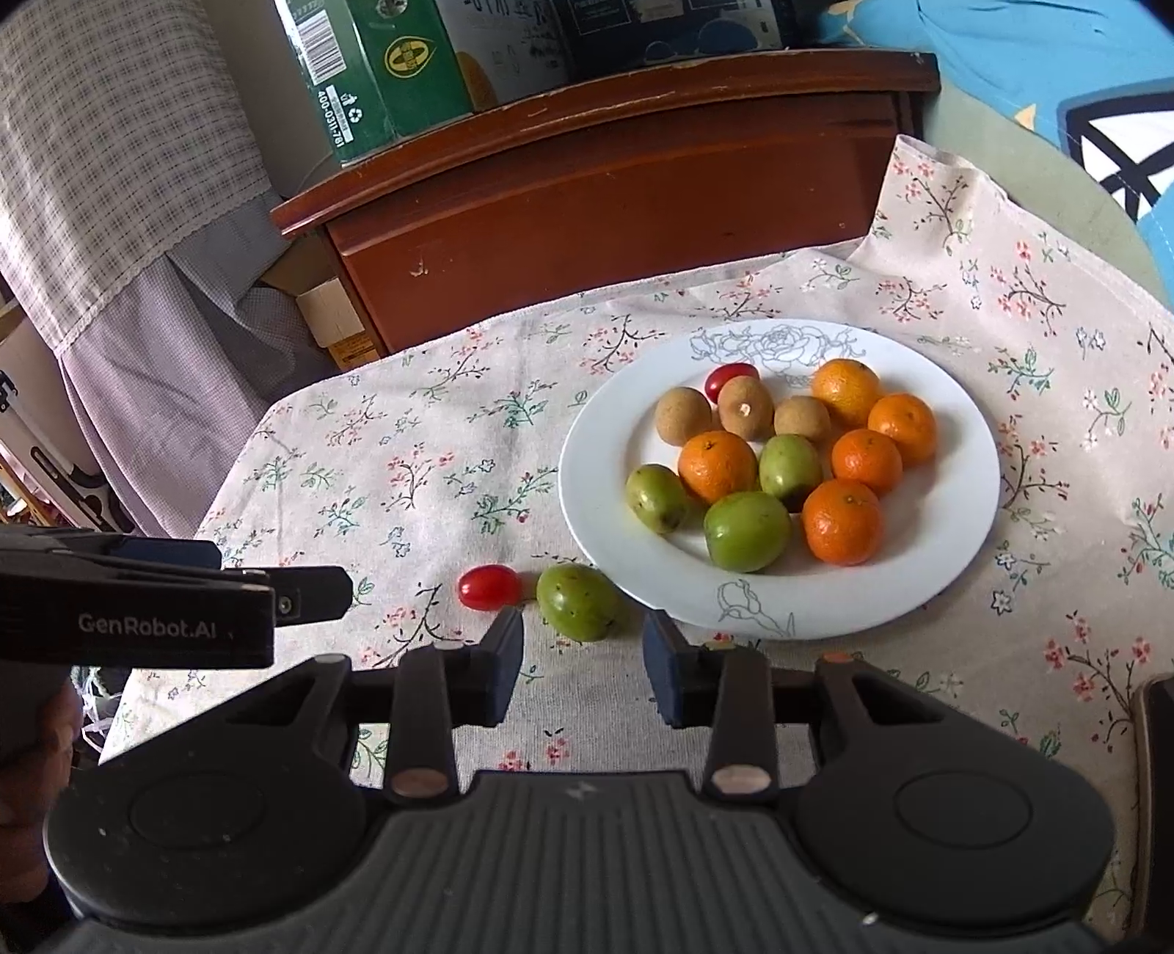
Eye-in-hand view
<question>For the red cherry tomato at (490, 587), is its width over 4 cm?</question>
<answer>No</answer>
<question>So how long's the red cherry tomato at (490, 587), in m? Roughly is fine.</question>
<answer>Looks like 0.03 m.</answer>
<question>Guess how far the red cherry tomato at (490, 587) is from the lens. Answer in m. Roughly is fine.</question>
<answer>0.22 m from the camera.</answer>
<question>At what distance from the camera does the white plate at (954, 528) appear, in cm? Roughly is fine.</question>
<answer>Maybe 17 cm.</answer>
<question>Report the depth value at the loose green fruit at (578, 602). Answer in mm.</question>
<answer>It's roughly 193 mm from the lens.</answer>
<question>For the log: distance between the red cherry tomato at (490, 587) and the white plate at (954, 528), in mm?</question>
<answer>Close to 187 mm.</answer>
